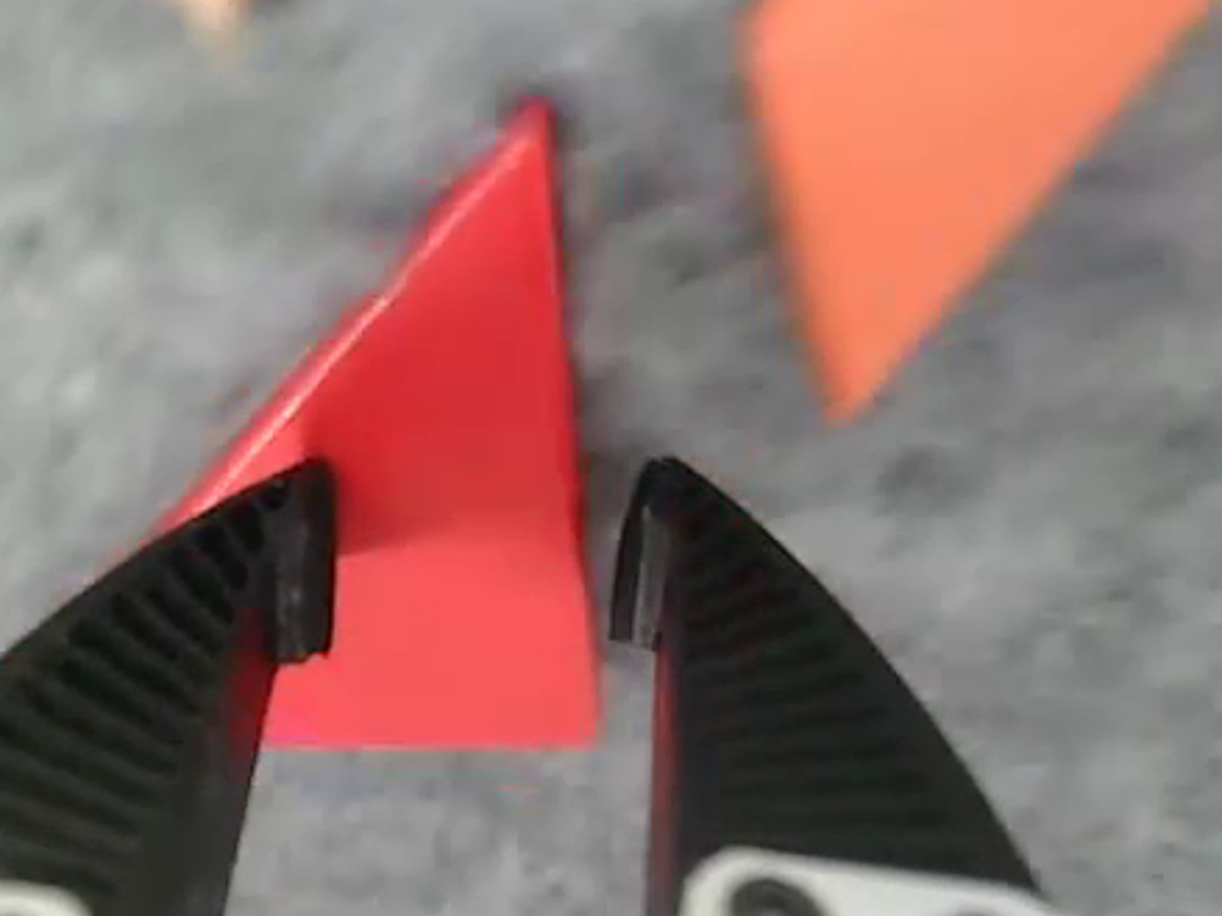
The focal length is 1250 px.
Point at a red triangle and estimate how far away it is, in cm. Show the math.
Pixel: (435, 399)
Edge pixels: (229, 453), (571, 424)
Apparent size = √((571 − 229)² + (453 − 424)²) = 343 px
Physical size ≈ 3.3 cm
Depth = focal length × physical size / apparent size = 1250 × 3.3 / 343 = 12.0 cm
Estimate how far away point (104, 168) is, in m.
0.111
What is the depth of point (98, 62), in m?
0.105
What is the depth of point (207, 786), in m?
0.090
